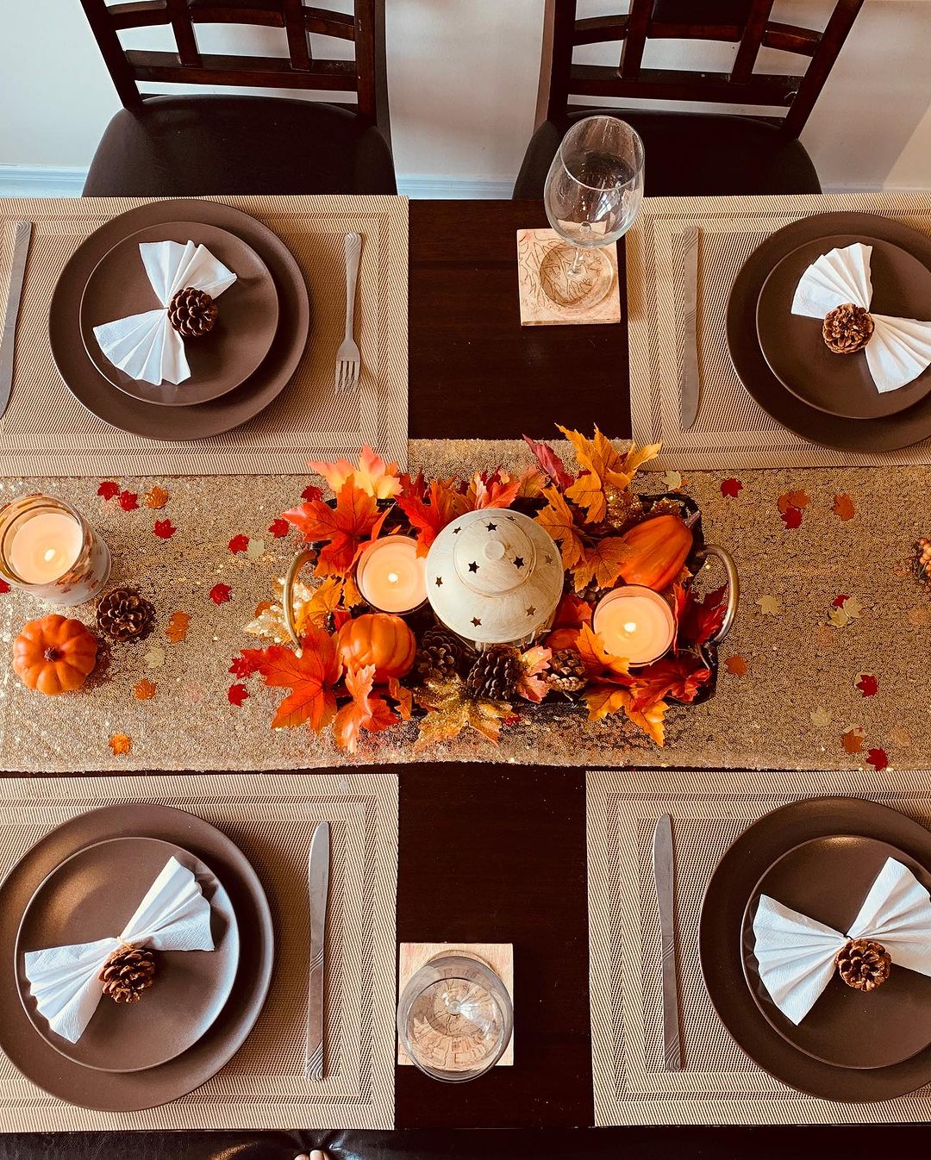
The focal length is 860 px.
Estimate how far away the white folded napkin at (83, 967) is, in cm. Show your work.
Endpoints: (36, 1007), (205, 897)
Real span ~ 18.0 cm
Span in pixels = sqrt((205 - 36)**2 + (1007 - 897)**2) = 202 px
Distance from the camera = focal length * real span / span in pixels = 860 * 18.0 / 202 = 76.6 cm
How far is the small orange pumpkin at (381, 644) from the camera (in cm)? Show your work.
Endpoints: (336, 647), (416, 647)
Real span ~ 6.9 cm
Span in pixels = 416 - 336 = 80 px
Distance from the camera = focal length * real span / span in pixels = 860 * 6.9 / 80 = 74.2 cm
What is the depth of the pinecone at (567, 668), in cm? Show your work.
Endpoints: (567, 648), (567, 693)
Real span ~ 3.9 cm
Span in pixels = 693 - 648 = 45 px
Distance from the camera = focal length * real span / span in pixels = 860 * 3.9 / 45 = 74.5 cm
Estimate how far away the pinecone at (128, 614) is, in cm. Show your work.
Endpoints: (95, 614), (154, 614)
Real span ~ 6.0 cm
Span in pixels = 154 - 95 = 59 px
Distance from the camera = focal length * real span / span in pixels = 860 * 6.0 / 59 = 87.5 cm
